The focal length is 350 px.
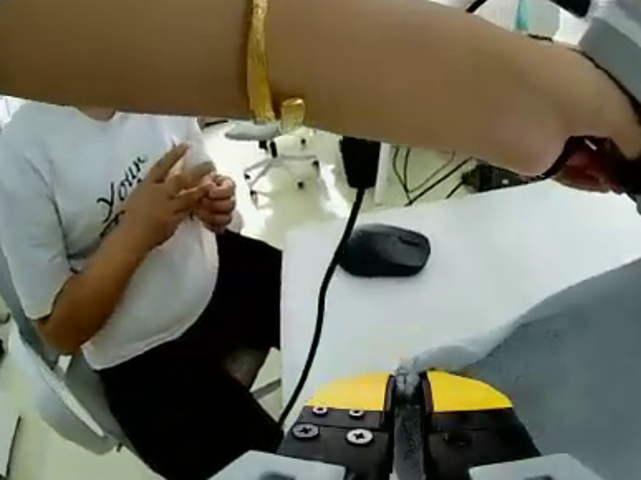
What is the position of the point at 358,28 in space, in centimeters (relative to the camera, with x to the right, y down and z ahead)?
(0.9, -6.9, 10.0)

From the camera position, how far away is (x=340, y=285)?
0.356 m

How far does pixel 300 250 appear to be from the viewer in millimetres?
418

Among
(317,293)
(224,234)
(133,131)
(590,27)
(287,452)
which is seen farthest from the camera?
(224,234)

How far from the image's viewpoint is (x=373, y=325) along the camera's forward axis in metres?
0.304

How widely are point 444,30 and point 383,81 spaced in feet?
0.094

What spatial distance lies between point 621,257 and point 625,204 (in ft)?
0.456

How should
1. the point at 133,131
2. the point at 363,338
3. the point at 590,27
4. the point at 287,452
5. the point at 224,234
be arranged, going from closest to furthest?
the point at 287,452
the point at 590,27
the point at 363,338
the point at 133,131
the point at 224,234

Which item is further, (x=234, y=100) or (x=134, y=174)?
(x=134, y=174)

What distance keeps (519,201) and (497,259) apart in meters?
0.134

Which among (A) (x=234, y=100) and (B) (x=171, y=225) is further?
(B) (x=171, y=225)

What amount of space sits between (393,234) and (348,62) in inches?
10.44

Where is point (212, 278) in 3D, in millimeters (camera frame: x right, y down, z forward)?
(-200, 72, 621)

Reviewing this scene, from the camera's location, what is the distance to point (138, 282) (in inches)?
18.73

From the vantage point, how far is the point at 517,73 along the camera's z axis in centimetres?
9.9

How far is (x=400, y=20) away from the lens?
98 millimetres

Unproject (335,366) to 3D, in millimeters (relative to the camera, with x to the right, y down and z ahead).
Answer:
(9, 104, 275)

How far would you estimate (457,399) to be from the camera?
0.087m

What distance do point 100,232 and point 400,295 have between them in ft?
1.274

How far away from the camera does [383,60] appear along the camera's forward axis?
0.340 feet

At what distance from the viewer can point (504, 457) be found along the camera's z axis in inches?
2.32

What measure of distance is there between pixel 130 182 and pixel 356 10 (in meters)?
0.433

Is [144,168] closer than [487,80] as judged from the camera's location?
No
